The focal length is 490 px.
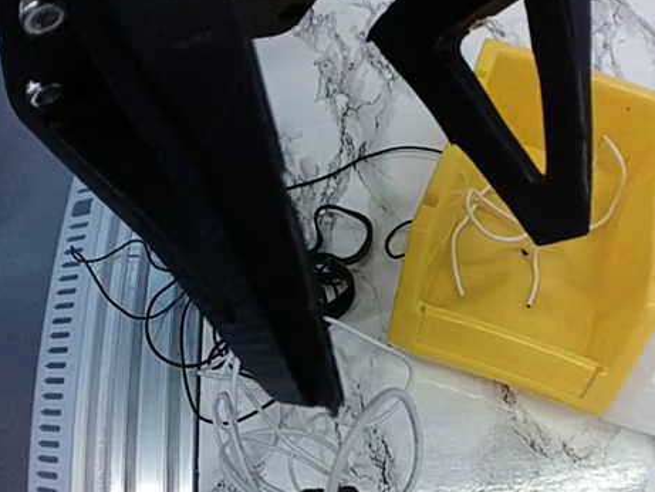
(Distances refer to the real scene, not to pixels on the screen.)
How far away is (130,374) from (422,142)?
248 mm

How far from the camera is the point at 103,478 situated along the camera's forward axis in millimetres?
257

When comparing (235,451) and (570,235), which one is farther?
(235,451)

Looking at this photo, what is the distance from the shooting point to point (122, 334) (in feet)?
0.981

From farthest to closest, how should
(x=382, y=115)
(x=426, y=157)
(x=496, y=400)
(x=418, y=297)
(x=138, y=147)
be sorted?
(x=382, y=115), (x=426, y=157), (x=496, y=400), (x=418, y=297), (x=138, y=147)

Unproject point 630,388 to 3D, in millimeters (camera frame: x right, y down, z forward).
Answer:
(143, 66, 195)

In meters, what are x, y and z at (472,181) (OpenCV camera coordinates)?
(0.089, -0.040, 0.292)

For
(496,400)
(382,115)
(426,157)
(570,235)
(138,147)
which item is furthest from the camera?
(382,115)

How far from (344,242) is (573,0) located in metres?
0.228

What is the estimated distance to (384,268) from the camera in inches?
11.54

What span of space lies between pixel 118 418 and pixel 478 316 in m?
0.226

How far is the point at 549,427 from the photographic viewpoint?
0.774 ft

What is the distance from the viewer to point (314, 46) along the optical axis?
0.394m

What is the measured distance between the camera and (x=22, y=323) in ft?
1.034

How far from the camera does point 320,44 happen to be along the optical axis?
0.394m

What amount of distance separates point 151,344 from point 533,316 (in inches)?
9.14

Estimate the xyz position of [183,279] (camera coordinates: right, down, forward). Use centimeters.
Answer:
(-2.2, 0.5, 7.2)

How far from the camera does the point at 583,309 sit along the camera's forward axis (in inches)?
10.15

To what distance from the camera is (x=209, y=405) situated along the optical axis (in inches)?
10.59

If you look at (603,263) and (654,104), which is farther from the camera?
(603,263)

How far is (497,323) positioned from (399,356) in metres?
0.059

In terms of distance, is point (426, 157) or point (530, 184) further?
point (426, 157)

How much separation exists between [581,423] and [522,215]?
0.185m
